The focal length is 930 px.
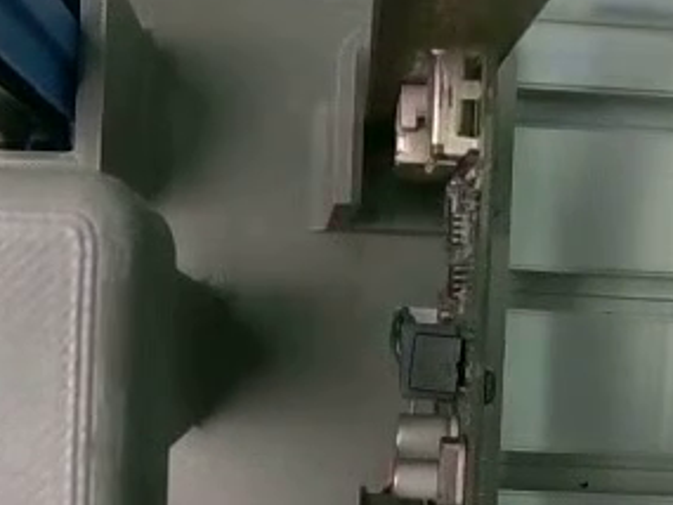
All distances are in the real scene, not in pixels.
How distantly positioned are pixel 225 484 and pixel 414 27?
11.8 centimetres

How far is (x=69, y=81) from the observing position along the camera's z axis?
0.16 meters

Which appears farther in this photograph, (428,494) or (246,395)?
(246,395)

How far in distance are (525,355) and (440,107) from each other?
95 millimetres

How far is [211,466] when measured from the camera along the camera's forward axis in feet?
0.64

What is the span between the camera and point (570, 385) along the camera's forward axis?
0.667 feet

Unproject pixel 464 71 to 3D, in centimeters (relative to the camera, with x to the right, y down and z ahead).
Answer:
(1.6, -2.3, 12.1)

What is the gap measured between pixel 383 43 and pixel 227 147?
87 millimetres

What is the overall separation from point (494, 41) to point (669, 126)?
107 mm

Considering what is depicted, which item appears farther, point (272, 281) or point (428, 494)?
point (272, 281)

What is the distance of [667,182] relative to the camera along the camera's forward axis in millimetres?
207

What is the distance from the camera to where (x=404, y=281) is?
19.9 cm

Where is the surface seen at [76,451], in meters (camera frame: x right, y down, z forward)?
(-0.016, 0.012, 0.056)

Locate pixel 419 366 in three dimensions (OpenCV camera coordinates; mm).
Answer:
(11, 16, 129)

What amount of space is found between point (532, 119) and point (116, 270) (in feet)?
0.53

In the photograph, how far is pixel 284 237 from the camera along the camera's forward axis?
19.9 cm

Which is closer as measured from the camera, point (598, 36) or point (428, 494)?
point (428, 494)

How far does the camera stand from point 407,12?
0.10 metres

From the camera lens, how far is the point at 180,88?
0.659 ft

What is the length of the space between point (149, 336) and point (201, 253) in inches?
5.40

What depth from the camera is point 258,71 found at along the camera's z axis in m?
0.20
